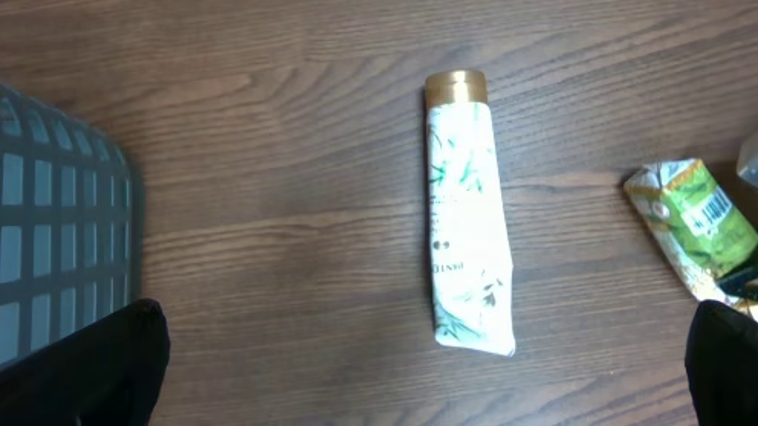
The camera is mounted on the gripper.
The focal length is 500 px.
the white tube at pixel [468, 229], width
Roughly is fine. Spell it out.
five centimetres

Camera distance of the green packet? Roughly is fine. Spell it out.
thirty-five centimetres

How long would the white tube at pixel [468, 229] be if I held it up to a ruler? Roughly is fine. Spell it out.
twenty centimetres

